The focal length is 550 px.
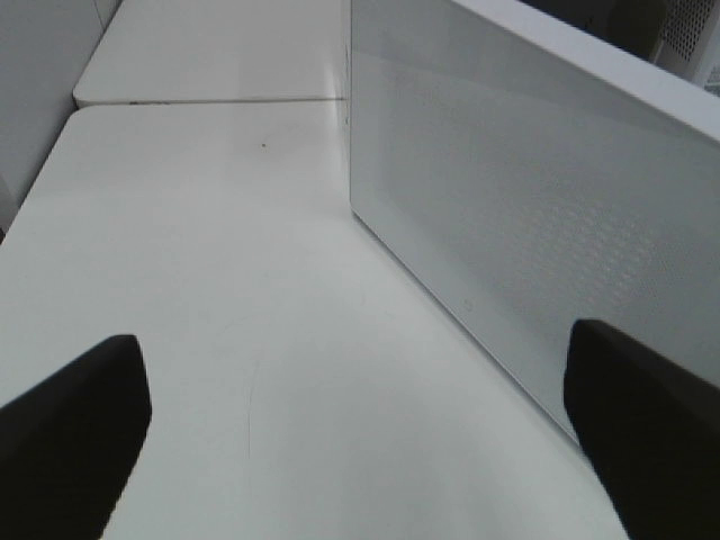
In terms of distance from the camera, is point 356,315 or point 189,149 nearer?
point 356,315

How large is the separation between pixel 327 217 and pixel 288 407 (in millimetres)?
220

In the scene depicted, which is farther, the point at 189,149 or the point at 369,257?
the point at 189,149

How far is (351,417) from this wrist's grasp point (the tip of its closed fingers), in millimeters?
316

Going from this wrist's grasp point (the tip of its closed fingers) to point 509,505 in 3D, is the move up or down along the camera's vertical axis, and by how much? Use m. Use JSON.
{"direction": "down", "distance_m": 0.143}

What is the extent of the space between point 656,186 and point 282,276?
1.108 ft

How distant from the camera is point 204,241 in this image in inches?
21.90

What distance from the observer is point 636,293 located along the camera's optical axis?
302 mm

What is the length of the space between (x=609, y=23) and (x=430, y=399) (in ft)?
1.679

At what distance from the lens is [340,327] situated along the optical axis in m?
0.481

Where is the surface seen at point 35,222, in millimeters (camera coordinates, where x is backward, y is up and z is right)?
(-573, 24, -329)

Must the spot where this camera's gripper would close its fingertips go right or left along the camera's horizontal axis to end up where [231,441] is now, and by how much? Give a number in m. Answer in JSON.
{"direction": "left", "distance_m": 0.092}

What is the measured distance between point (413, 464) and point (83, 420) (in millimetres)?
336

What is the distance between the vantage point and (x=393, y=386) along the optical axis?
44.0cm

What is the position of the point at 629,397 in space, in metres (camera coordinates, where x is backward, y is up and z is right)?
(-0.098, -0.027, 0.047)

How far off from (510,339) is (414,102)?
19.2 cm

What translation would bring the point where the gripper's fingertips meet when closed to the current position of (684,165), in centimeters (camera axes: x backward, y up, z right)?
(-13.1, 6.7, 14.7)

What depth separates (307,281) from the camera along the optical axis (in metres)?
0.519

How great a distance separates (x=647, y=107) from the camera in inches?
10.07

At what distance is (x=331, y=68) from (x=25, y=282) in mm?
496

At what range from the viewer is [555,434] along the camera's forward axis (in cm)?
41.3

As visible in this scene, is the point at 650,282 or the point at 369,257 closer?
the point at 650,282

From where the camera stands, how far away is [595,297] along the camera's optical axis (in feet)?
1.078

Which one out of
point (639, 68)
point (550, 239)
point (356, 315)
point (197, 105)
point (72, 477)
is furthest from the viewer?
point (197, 105)

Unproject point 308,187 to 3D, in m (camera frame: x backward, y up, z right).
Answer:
(-0.619, 0.065, -0.055)

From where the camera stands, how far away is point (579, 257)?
328mm

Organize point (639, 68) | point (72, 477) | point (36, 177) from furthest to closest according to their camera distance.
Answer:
1. point (36, 177)
2. point (639, 68)
3. point (72, 477)
